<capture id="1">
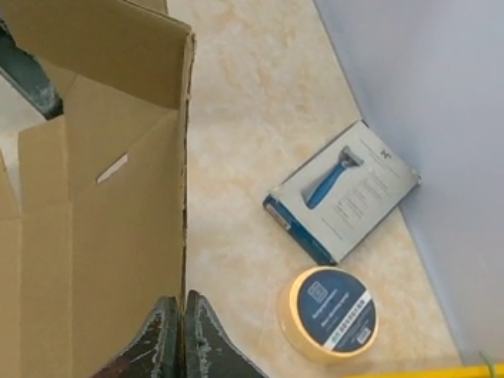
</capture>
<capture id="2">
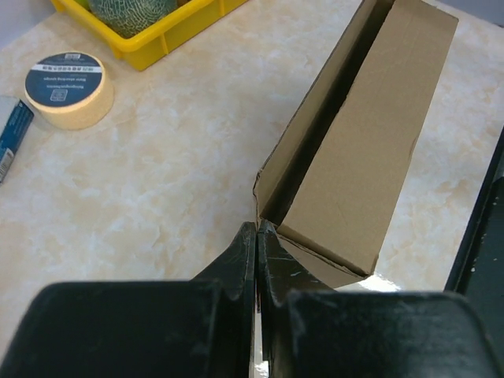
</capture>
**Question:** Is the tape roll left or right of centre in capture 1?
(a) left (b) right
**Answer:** (b) right

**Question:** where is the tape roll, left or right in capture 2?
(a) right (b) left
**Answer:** (b) left

